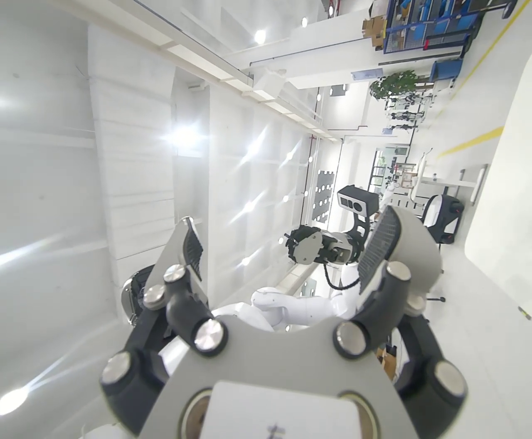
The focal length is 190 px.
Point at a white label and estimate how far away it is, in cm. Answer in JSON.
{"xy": [241, 410], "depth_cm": 5.1}
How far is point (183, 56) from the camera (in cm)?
272.9
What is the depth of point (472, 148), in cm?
245.7
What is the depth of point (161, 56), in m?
2.708
